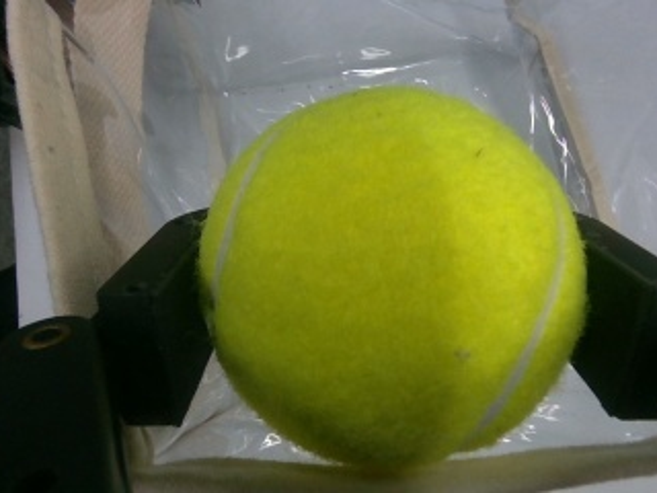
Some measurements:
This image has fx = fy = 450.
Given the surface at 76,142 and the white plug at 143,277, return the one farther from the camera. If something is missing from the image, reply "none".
none
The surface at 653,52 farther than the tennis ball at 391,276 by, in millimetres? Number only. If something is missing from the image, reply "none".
240
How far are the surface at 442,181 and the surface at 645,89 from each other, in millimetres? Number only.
323
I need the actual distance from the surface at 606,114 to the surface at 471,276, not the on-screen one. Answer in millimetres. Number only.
301
